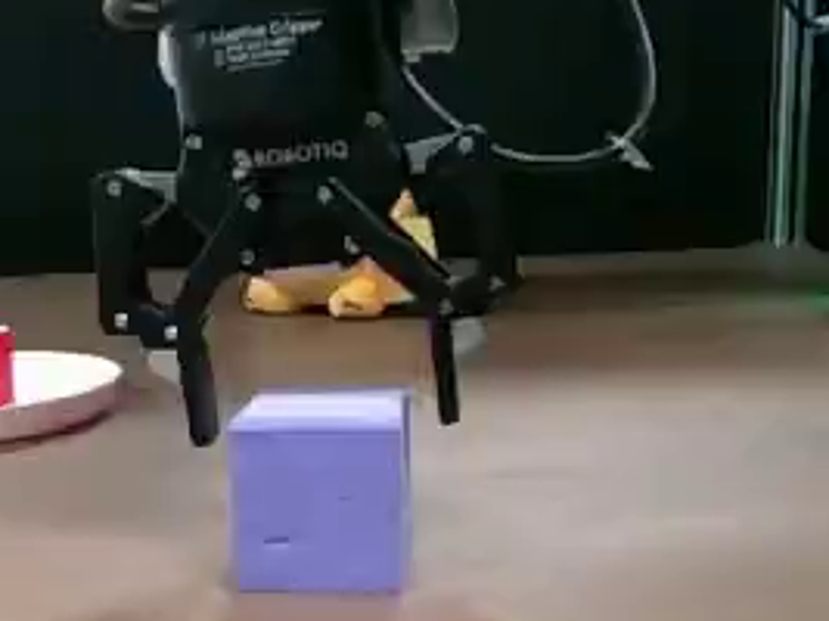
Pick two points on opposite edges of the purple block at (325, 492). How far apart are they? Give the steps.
Actual span ~ 6.0 cm
Opposite edges: (234, 492), (408, 492)
Span in pixels = 408 - 234 = 174 px
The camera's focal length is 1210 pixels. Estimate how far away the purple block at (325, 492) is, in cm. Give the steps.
Distance = focal length * actual span / span in pixels = 1210 * 6.0 / 174 = 41.7 cm
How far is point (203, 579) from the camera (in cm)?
44.3
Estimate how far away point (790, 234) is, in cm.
159.5
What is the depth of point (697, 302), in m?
1.10
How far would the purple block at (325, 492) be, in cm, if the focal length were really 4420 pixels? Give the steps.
Distance = focal length * actual span / span in pixels = 4420 * 6.0 / 174 = 152.4 cm
